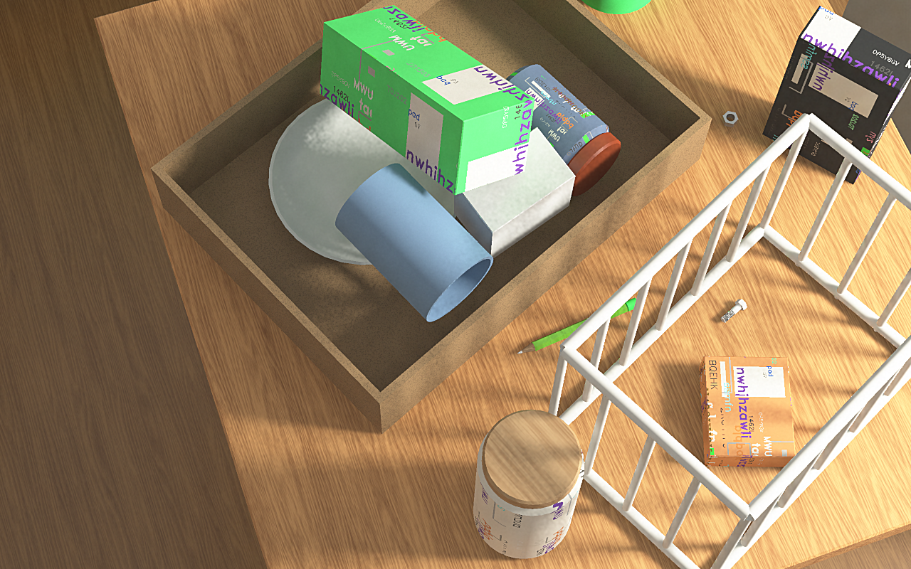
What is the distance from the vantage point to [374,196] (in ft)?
4.436

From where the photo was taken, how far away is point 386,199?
1351mm

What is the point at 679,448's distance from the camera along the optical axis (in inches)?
47.24

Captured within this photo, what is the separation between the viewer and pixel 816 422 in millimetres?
1433

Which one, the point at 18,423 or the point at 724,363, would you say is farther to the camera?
the point at 18,423

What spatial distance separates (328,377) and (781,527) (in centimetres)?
40.9

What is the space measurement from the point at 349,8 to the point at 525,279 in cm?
36.9

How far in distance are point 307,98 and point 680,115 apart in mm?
348

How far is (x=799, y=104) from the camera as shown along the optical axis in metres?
1.477

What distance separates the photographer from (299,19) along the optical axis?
5.241 feet

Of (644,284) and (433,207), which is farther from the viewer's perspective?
(433,207)

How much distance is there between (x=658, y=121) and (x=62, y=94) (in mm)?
1044

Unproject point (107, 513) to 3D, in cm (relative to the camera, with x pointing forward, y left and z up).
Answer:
(202.5, 42.8, -28.2)

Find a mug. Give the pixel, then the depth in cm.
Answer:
[413, 241], 134.1 cm

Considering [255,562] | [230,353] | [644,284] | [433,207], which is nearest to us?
[644,284]

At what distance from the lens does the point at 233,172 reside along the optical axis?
1523 millimetres

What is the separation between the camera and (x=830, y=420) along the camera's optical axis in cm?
121.2

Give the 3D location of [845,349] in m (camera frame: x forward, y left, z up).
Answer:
(1.461, -0.347, -0.058)
